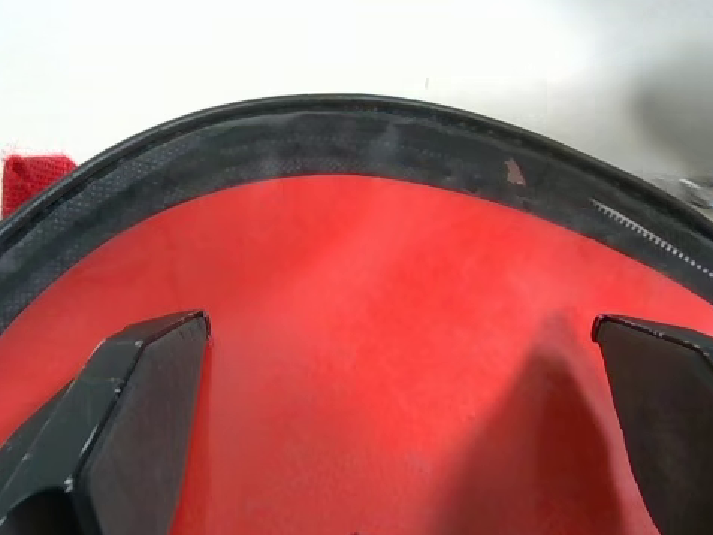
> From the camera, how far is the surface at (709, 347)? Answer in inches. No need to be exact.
3
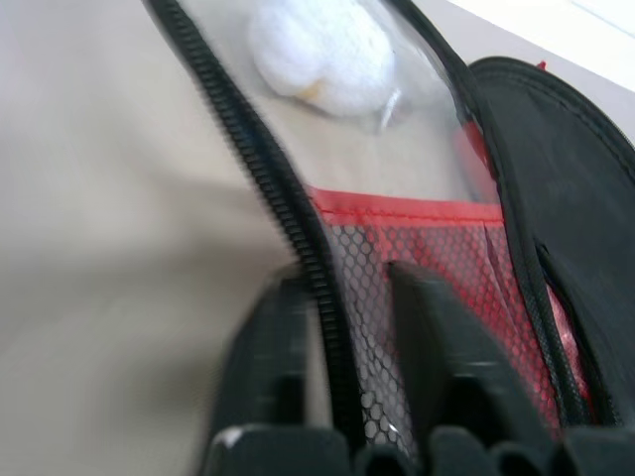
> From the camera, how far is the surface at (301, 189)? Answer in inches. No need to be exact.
3
